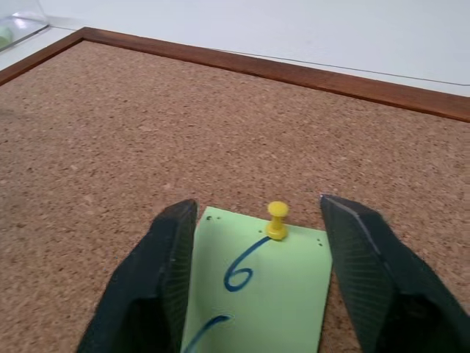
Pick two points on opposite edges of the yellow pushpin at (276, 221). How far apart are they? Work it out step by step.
True size: about 1.4 cm
Edges: (276, 240), (278, 201)
Size in pixels = sqrt((278 - 276)^2 + (240 - 201)^2) = 39 px
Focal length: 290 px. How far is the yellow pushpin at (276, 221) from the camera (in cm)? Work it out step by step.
Distance = focal length * true size / size in pixels = 290 * 1.4 / 39 = 10.4 cm
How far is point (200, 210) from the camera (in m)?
0.118
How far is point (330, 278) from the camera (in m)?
0.094
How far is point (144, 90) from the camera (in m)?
0.185
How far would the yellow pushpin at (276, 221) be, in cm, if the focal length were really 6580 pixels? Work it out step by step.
Distance = focal length * true size / size in pixels = 6580 * 1.4 / 39 = 236.2 cm
